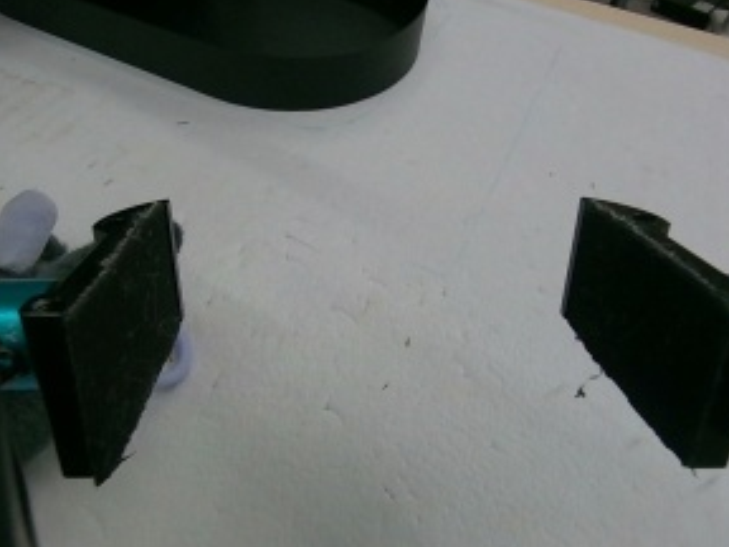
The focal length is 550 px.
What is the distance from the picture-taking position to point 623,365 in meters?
0.099

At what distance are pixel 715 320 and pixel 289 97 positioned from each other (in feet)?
0.737

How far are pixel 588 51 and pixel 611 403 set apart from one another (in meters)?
0.234

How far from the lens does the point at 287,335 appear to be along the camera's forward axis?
190 millimetres

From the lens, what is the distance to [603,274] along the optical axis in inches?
4.07

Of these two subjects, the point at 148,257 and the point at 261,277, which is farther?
the point at 261,277

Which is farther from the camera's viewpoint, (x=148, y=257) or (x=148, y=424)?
(x=148, y=424)

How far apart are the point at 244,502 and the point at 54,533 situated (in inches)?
2.04

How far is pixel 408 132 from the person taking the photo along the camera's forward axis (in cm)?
26.8

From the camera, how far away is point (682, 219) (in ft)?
0.804

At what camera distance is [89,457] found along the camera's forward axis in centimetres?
7.3

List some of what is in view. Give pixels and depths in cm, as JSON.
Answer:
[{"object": "plush", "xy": [8, 229], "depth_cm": 13.6}]

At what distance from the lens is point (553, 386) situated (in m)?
0.189

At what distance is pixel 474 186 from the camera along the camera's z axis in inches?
9.73

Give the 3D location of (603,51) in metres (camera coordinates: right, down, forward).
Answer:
(0.143, -0.133, 0.336)

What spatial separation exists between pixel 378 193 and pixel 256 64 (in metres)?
0.086

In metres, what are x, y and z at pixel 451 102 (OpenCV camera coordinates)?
(0.045, -0.089, 0.288)

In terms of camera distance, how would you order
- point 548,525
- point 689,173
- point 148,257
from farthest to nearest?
point 689,173 > point 548,525 > point 148,257
